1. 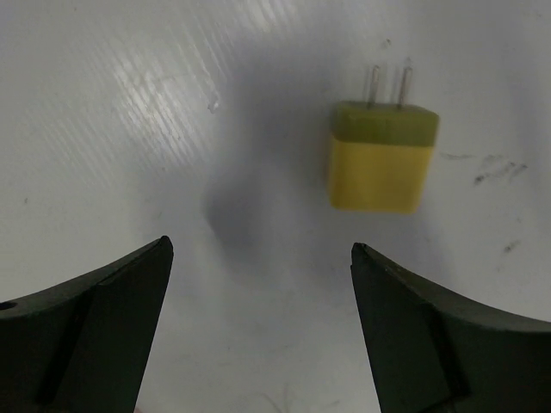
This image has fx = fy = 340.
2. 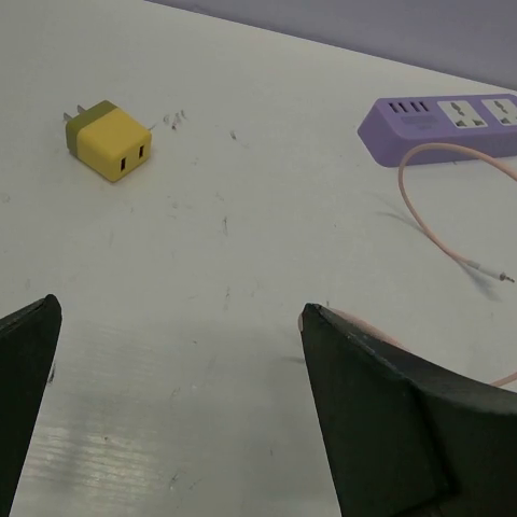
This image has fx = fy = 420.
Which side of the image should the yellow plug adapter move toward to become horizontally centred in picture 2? right
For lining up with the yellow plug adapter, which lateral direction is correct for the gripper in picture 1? right
